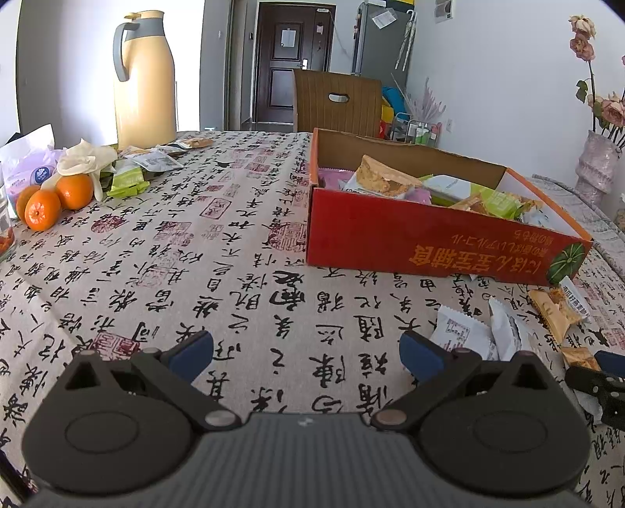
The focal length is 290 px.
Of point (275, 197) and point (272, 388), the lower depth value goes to point (272, 388).
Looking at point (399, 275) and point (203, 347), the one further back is point (399, 275).
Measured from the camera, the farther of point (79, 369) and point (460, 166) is point (460, 166).
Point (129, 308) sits 18.2 cm from the camera.
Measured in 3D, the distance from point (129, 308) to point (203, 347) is 10.3 cm.
